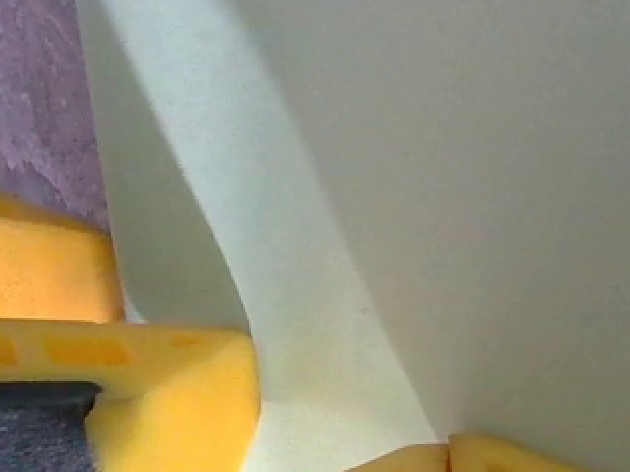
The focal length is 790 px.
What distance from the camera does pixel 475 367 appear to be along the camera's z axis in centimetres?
8.8

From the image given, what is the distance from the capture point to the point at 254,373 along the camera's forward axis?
12.4 centimetres

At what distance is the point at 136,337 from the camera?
0.362 feet

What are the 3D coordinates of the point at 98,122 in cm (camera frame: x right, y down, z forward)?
(-4.0, -2.2, 15.7)

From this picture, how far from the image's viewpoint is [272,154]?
111mm

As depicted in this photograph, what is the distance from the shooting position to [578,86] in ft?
0.22

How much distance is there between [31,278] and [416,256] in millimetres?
96

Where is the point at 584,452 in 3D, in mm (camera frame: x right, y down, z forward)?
(27, 22, 79)

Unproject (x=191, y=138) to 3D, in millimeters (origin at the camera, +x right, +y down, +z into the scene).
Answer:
(-19, -15, 128)

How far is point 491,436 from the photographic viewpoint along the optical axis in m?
0.09

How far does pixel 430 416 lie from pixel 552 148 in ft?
0.13

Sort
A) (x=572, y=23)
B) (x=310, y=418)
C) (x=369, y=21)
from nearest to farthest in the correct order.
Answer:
(x=572, y=23), (x=369, y=21), (x=310, y=418)

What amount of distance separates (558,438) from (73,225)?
0.378 ft

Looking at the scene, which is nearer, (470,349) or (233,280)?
(470,349)

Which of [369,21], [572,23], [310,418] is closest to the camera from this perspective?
[572,23]

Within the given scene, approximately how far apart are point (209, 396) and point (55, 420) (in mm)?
25

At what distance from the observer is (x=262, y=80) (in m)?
0.11

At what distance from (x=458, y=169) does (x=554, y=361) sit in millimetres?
22

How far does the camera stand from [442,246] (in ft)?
0.29

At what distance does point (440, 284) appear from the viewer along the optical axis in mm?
90

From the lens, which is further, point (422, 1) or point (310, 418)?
point (310, 418)

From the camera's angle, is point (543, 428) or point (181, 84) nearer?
point (543, 428)
